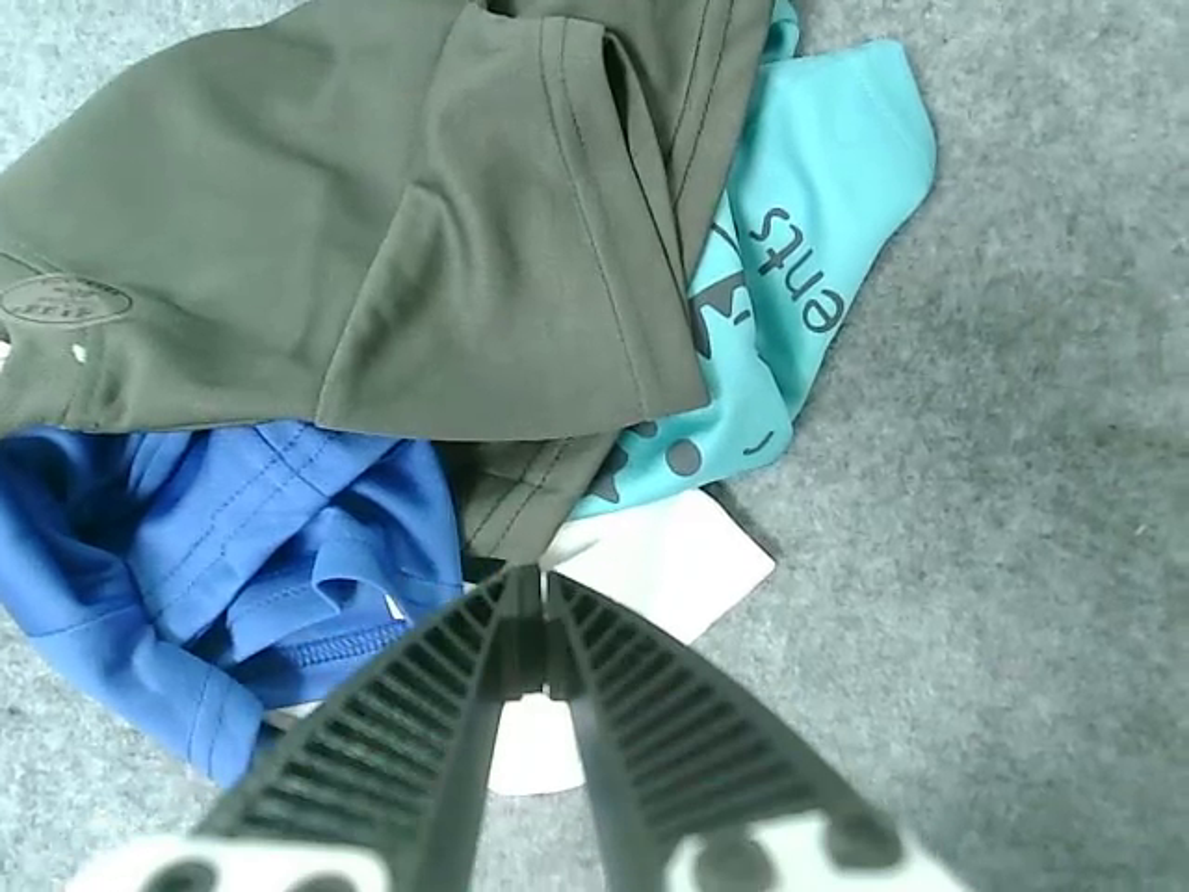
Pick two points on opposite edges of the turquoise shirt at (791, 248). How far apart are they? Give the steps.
True size: about 14.4 cm
Opposite edges: (696, 487), (875, 41)
Size in the image = sqrt((875 - 696)^2 + (487 - 41)^2) = 481 px
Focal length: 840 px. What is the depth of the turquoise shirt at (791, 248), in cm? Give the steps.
Depth = focal length * true size / size in the image = 840 * 14.4 / 481 = 25.1 cm
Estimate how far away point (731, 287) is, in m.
0.238
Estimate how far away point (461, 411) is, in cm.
21.8
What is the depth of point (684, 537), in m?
0.256
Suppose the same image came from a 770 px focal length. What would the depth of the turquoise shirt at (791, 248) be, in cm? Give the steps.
Depth = focal length * true size / size in the image = 770 * 14.4 / 481 = 23.1 cm
